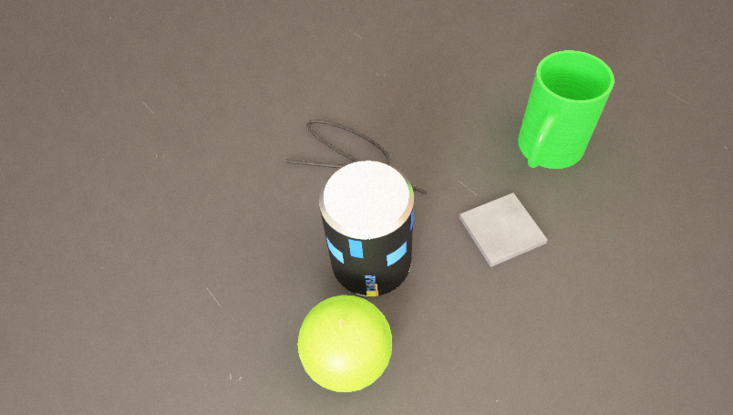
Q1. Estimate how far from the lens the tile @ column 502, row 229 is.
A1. 52.7 cm.

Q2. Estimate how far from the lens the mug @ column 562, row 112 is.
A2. 50.7 cm.

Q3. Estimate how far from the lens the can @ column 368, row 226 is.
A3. 41.3 cm.

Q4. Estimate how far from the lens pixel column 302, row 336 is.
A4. 42.7 cm.

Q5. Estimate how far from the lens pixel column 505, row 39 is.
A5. 68.4 cm.

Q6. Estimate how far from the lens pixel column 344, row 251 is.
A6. 43.9 cm.

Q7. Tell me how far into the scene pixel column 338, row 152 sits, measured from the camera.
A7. 59.3 cm.

